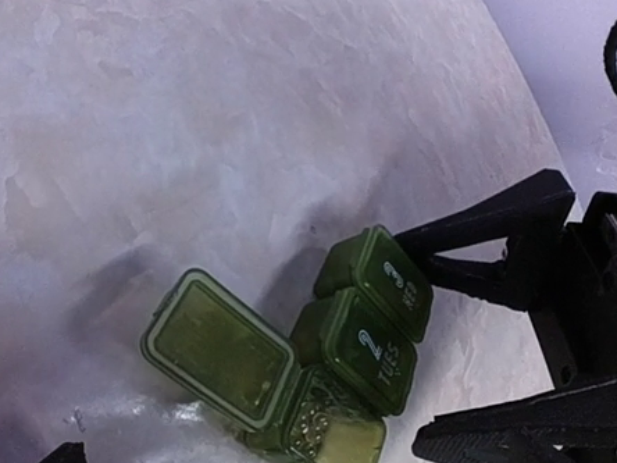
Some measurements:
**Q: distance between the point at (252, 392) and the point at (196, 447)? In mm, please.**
25 mm

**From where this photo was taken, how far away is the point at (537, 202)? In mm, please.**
174 mm

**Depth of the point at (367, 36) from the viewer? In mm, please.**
266 mm

